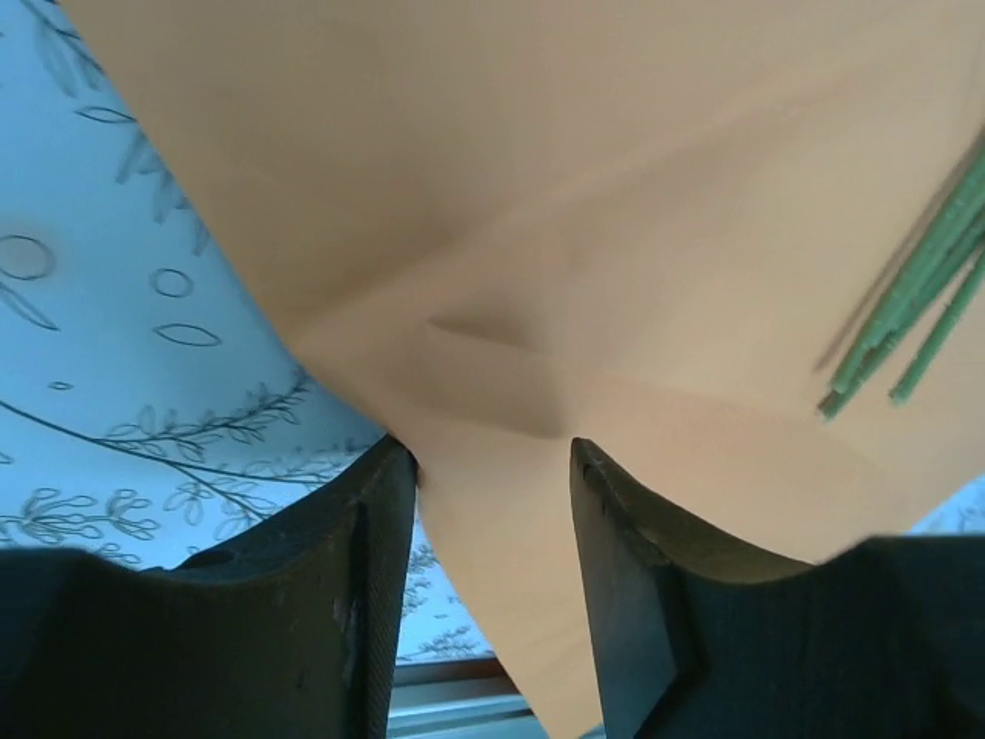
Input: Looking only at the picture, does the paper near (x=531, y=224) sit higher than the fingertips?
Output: yes
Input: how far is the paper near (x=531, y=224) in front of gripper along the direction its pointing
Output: about 3.0 cm
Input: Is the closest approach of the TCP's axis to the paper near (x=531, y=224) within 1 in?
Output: no
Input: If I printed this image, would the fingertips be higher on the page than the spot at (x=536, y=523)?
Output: yes
